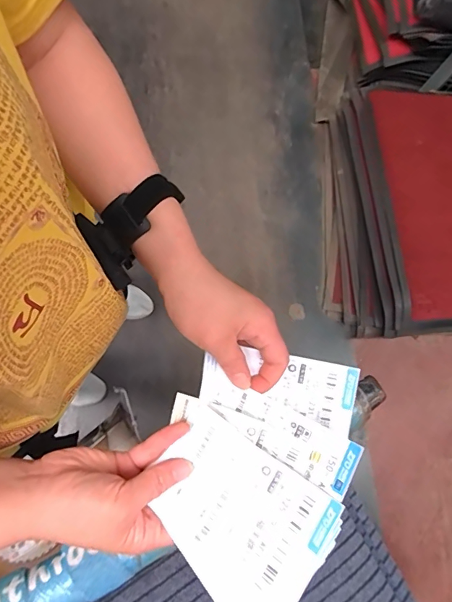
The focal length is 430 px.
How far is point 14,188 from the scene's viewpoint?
20.6cm

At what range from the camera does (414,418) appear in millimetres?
1559

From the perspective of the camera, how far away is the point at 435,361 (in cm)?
162.5

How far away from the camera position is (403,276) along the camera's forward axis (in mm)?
1412

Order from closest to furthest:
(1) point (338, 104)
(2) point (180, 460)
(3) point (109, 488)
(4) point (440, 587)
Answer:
(3) point (109, 488)
(2) point (180, 460)
(4) point (440, 587)
(1) point (338, 104)

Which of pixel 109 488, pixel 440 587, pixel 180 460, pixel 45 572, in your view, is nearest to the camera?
pixel 109 488

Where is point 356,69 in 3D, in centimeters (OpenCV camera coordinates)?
(54.0, -95.5, 177.0)

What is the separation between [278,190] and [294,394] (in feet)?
4.68

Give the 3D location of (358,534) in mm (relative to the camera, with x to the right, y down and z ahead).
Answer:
(311, 549, 1011)

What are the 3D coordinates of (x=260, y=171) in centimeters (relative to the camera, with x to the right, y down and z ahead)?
(13.8, -51.4, 170.7)

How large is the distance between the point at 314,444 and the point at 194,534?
0.364 feet

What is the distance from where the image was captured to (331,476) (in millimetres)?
310

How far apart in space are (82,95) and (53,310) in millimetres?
172

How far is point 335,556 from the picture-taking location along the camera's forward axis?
0.97 metres

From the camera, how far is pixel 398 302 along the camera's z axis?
139.9 cm

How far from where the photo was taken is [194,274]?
33.9cm

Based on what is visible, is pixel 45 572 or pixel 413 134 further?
pixel 413 134

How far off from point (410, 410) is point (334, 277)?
0.55 m

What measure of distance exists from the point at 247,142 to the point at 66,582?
1614 millimetres

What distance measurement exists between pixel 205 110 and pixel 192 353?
39.67 inches

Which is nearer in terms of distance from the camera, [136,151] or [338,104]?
[136,151]

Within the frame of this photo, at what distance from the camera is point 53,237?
0.808 ft

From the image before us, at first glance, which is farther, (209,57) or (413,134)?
(209,57)
